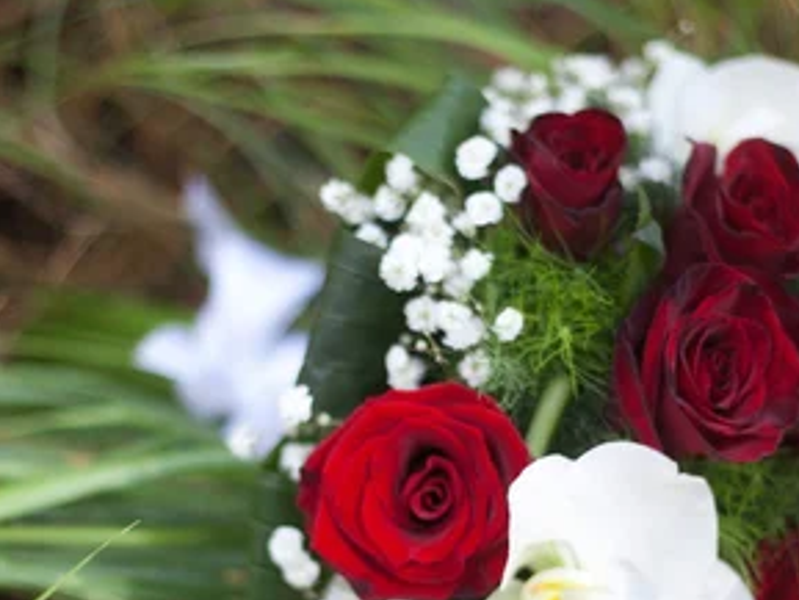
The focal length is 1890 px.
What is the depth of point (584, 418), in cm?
49.3
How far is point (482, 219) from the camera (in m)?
0.49
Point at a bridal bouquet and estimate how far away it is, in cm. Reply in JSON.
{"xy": [609, 438], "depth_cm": 48.5}
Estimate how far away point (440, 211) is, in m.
0.49
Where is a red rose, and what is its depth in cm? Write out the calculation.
Pixel: (416, 496)
Edge pixels: (341, 573), (496, 405)
Apparent size = √((496 − 341)² + (573 − 405)²) = 229 px
True size ≈ 5.6 cm
Distance = focal length × true size / apparent size = 1890 × 5.6 / 229 = 46.2 cm
